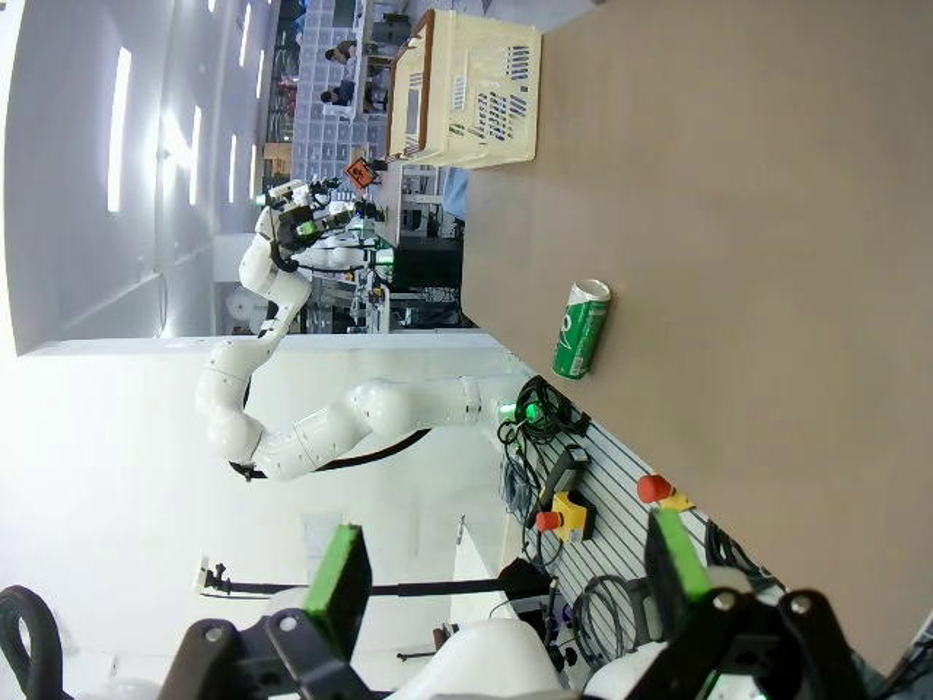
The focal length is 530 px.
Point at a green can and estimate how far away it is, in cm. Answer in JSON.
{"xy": [588, 305], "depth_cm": 66.3}
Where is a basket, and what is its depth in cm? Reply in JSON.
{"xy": [464, 72], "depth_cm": 78.5}
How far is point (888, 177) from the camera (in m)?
0.28
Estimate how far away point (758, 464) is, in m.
0.43
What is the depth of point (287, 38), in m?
5.40
